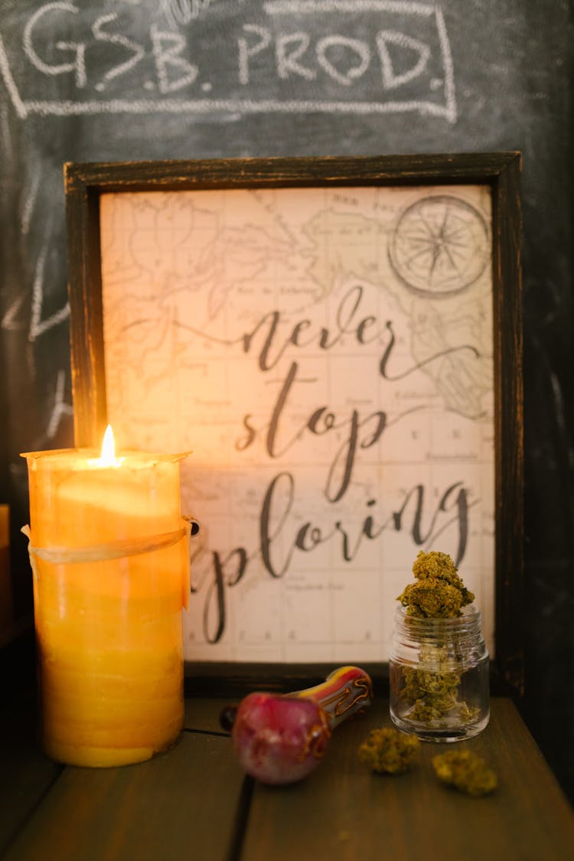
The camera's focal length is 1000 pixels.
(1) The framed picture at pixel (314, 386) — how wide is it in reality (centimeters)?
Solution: 25 cm
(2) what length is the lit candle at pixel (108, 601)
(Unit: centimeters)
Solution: 16 cm
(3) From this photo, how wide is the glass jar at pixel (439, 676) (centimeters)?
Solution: 5 cm
